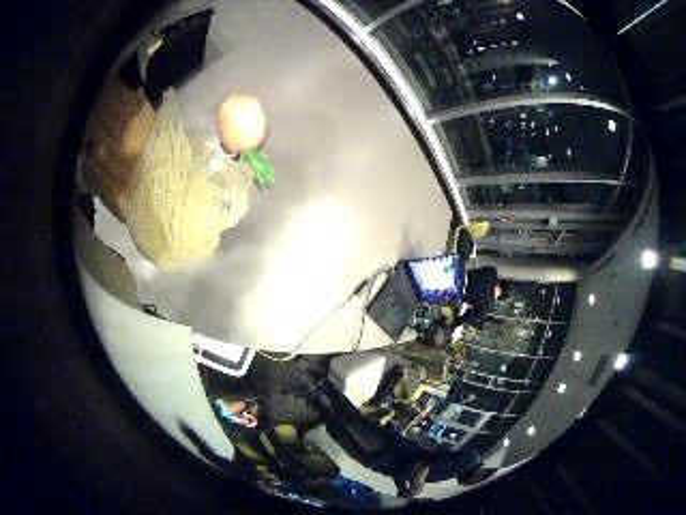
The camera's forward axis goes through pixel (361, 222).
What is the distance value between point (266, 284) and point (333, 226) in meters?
0.22

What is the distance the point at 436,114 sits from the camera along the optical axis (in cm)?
164.5

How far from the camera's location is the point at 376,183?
0.54 meters

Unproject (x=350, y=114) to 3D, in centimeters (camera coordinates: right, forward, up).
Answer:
(-4.2, 45.5, 31.5)

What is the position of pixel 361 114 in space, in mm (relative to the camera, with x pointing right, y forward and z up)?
(-9, 485, 335)

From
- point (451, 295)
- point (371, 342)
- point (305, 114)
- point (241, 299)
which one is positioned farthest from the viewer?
point (451, 295)

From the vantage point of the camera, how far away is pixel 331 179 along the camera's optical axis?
0.42m

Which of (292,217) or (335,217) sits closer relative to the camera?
(292,217)

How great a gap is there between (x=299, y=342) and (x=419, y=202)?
2.395ft

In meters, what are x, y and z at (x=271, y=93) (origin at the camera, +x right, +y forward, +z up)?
(-0.218, 0.285, 0.287)

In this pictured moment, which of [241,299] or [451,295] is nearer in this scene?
[241,299]

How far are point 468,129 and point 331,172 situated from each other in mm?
2715

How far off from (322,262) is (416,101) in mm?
1946

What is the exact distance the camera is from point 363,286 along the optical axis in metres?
0.49

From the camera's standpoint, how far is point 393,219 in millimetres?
614

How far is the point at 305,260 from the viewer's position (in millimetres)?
370

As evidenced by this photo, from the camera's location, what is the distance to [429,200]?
849 mm

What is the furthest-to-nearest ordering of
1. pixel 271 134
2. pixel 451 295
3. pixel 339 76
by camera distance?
pixel 451 295 → pixel 339 76 → pixel 271 134

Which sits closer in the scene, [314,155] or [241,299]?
[241,299]

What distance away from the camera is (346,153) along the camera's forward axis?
0.45m

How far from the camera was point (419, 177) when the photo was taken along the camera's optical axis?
0.76 meters

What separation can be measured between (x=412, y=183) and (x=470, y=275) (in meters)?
1.25

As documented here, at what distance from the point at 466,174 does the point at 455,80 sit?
5.088ft
